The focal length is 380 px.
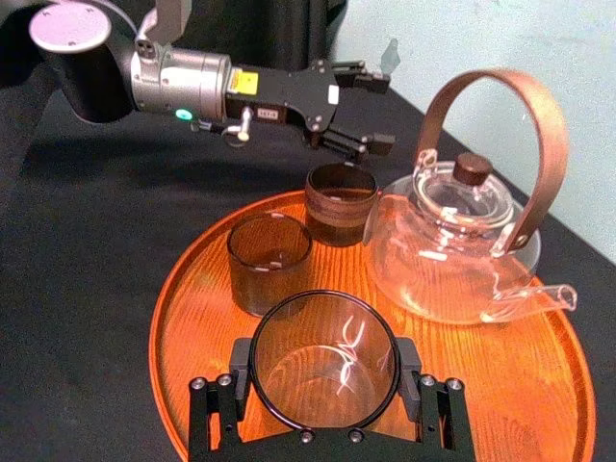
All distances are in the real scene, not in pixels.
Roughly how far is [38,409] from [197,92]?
0.26m

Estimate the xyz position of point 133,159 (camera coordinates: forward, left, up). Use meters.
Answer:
(0.493, 0.231, 0.102)

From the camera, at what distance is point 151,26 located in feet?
0.94

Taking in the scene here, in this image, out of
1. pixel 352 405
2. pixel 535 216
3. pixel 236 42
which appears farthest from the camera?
pixel 236 42

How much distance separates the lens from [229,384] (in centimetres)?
15.3

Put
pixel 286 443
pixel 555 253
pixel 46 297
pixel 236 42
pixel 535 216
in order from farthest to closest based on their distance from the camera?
pixel 236 42
pixel 555 253
pixel 46 297
pixel 535 216
pixel 286 443

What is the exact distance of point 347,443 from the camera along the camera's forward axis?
0.394ft

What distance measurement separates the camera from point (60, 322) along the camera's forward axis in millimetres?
301

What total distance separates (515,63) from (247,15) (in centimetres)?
67.4

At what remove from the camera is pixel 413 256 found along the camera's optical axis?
29.8 cm

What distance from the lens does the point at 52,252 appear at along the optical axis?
14.16 inches

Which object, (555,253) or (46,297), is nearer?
(46,297)

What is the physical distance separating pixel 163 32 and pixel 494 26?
42.5 centimetres

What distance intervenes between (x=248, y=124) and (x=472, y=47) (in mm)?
394

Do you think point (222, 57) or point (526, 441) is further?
point (222, 57)

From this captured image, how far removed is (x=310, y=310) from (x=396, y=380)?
54mm

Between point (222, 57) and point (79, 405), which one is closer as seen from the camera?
point (79, 405)

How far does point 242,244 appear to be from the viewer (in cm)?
32.2

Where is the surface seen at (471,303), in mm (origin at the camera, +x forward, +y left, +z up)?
(288, -123, -51)

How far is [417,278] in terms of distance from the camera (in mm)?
300

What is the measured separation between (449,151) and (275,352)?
1.513 ft

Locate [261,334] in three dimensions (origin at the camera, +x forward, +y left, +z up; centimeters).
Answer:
(17.8, 2.3, -4.6)

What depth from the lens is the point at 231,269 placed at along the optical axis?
0.972ft
